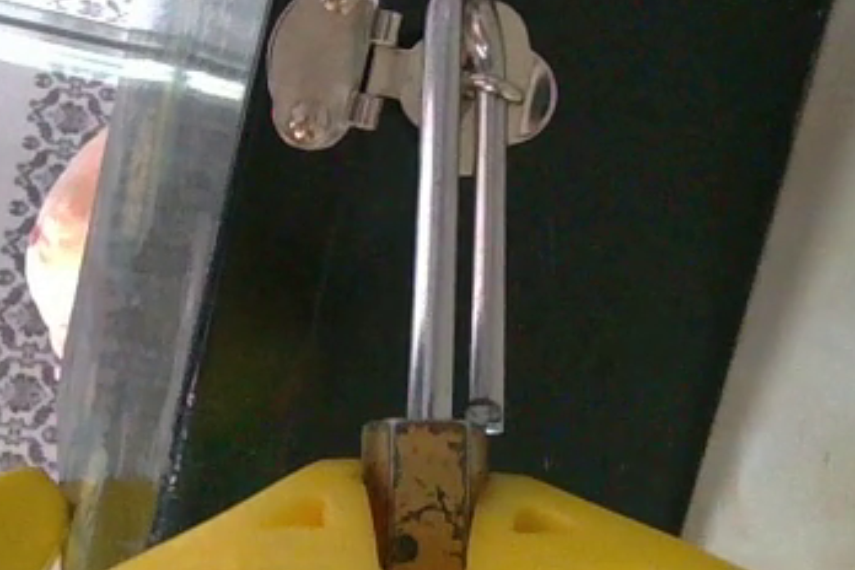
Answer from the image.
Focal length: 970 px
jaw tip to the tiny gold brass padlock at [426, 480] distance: 13 millimetres.
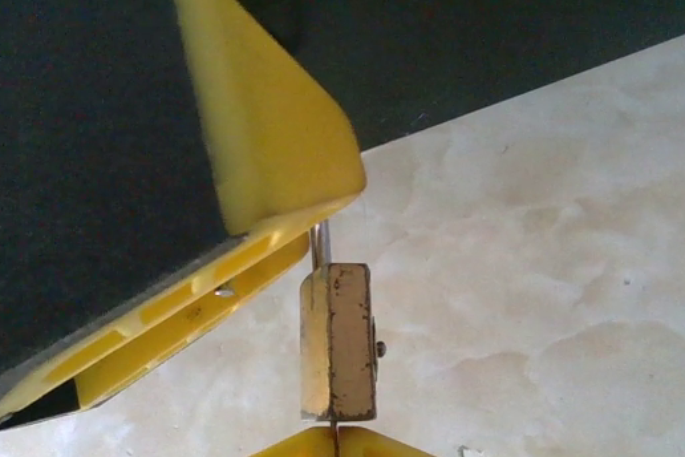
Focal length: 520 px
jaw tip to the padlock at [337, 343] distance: 22 millimetres.
